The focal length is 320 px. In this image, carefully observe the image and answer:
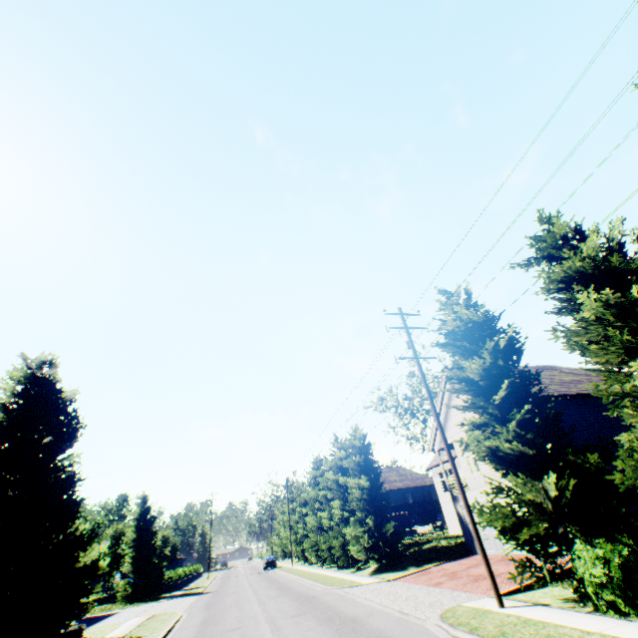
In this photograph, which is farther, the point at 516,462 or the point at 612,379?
the point at 516,462

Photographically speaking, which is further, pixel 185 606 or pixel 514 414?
pixel 185 606

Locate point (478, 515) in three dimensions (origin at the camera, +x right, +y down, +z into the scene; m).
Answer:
(5.40, 6.64, 10.77)

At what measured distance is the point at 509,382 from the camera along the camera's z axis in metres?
13.1

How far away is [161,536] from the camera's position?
4000cm

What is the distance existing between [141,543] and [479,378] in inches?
1612

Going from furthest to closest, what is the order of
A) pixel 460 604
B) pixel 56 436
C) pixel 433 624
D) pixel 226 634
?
pixel 56 436 > pixel 226 634 > pixel 460 604 > pixel 433 624

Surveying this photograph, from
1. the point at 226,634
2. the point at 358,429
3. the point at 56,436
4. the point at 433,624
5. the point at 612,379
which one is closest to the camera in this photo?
the point at 612,379

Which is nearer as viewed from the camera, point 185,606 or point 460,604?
point 460,604

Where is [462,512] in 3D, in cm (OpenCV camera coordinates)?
(1000, 1355, 2230)

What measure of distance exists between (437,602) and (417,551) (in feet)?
46.0

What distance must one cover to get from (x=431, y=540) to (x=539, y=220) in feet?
88.9

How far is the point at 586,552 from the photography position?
27.6 ft

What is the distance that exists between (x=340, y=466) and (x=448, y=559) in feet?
42.5

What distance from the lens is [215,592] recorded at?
1121 inches

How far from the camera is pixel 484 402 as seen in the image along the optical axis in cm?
1278

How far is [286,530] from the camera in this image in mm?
57750

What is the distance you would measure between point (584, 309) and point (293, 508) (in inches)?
2401

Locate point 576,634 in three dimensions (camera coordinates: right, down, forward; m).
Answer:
(5.79, 7.09, 7.17)

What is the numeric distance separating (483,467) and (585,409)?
22.0 ft

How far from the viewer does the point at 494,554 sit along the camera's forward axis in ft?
63.1

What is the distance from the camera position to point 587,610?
8570mm

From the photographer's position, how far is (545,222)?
11.2 m
